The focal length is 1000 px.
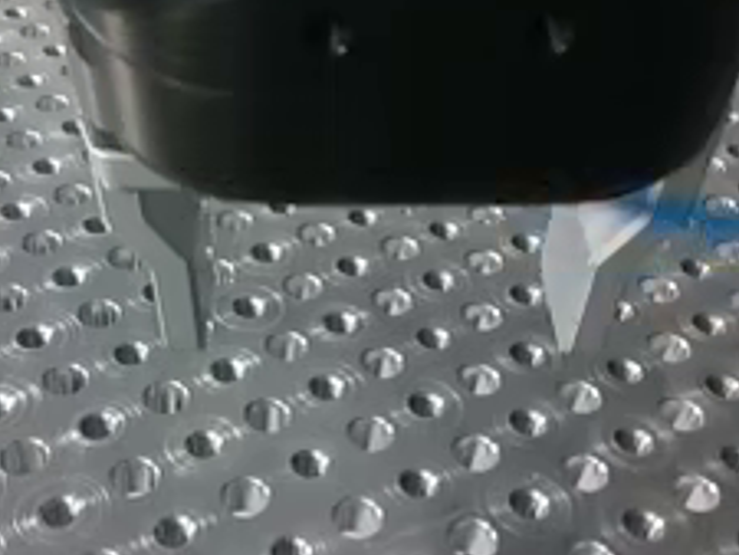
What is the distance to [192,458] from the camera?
0.592 ft

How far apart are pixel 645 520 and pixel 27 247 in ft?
0.464

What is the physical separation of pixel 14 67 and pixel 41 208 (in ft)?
0.231

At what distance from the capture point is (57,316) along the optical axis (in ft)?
0.671

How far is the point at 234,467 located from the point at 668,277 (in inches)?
4.61

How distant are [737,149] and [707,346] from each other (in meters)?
0.093

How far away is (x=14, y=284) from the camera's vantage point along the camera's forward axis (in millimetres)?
211

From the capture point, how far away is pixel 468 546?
0.568ft

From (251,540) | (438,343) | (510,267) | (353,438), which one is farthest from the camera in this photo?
(510,267)

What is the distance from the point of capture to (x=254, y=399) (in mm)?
193

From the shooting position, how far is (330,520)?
17.3 cm

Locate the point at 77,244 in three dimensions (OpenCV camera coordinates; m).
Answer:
(-0.067, -0.007, 0.224)

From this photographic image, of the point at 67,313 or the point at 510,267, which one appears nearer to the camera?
the point at 67,313

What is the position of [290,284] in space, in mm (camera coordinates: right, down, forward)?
(-18, 1, 224)

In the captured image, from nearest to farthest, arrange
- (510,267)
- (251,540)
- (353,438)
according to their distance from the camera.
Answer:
1. (251,540)
2. (353,438)
3. (510,267)

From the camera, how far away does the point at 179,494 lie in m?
0.173

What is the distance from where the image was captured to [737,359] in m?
0.220

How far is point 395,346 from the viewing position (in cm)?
21.0

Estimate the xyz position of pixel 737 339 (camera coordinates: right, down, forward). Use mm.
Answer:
(80, 14, 225)

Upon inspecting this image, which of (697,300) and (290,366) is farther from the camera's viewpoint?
(697,300)

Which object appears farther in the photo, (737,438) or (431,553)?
(737,438)

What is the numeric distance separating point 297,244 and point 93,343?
2.20 inches
